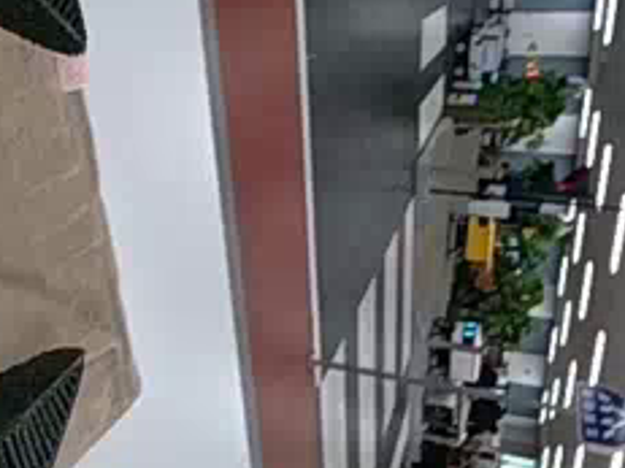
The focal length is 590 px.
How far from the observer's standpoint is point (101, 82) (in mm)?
419

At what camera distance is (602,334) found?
8890mm

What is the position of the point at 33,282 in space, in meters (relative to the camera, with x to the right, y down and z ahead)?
(-0.176, 0.030, 0.372)

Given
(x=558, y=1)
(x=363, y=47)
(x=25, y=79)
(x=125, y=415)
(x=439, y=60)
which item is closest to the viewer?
(x=25, y=79)

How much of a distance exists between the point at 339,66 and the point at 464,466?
7540 millimetres

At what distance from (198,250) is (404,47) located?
5.260 m

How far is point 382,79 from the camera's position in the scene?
4.742 meters

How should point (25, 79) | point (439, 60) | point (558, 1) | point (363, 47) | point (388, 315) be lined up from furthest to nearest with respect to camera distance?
1. point (558, 1)
2. point (439, 60)
3. point (388, 315)
4. point (363, 47)
5. point (25, 79)

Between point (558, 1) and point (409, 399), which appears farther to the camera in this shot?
point (558, 1)

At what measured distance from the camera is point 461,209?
997.4 centimetres

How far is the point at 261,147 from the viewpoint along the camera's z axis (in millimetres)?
2782

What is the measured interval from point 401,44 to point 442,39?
2.462m

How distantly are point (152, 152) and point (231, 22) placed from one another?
203.4 cm

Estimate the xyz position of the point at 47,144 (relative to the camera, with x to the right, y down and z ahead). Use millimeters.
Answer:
(-168, -57, 368)

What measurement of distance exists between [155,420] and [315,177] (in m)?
3.009

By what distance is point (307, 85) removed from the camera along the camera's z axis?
3195 mm

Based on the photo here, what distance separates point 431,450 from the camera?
8.966 meters

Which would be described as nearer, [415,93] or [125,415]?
[125,415]

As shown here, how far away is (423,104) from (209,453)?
252.90 inches

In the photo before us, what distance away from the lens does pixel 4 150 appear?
338mm

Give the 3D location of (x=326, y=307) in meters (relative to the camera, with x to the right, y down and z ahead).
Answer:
(0.091, 0.484, 3.971)

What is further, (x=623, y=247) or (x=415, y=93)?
(x=623, y=247)

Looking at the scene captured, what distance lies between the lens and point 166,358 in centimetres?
54.7
